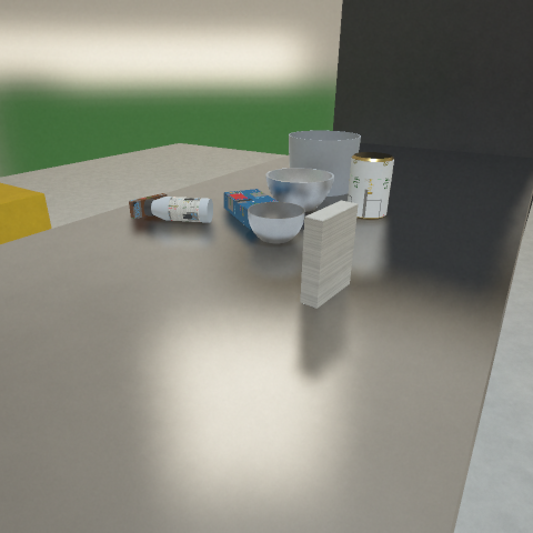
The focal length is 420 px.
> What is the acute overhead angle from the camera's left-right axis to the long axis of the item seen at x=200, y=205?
8 deg
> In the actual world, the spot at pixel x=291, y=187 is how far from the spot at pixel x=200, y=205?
17.0 centimeters
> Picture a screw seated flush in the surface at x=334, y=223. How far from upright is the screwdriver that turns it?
90 deg
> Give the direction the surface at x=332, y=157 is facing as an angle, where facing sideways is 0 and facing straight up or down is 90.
4 deg
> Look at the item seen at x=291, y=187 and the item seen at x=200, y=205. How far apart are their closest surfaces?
11.8 centimeters
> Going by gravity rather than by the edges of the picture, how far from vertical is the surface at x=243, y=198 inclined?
89 deg
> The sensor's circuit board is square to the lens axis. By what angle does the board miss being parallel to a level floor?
65 deg
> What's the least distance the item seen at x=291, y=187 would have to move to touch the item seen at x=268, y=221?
7.3 centimeters
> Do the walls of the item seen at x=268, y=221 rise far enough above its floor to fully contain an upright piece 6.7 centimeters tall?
nope
